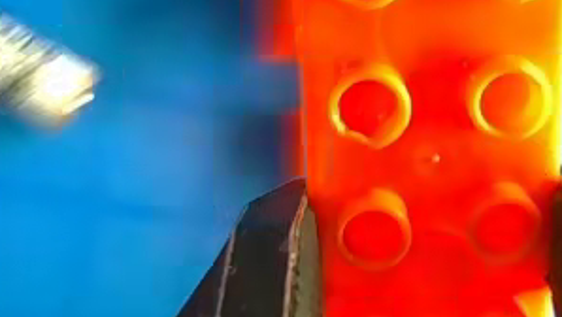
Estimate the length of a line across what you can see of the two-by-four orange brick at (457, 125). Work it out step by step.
Physical span: about 3.1 cm
Edges: (304, 130), (561, 123)
Span in the image = sqrt((561 - 304)^2 + (130 - 123)^2) = 257 px
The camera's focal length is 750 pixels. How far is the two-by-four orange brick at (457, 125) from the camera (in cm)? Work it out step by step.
Distance from the camera = focal length * physical span / span in the image = 750 * 3.1 / 257 = 9.0 cm
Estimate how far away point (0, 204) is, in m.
0.157
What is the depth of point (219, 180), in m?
0.175
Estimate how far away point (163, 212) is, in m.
0.170
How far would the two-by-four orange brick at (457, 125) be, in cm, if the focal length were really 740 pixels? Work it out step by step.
Distance from the camera = focal length * physical span / span in the image = 740 * 3.1 / 257 = 8.9 cm
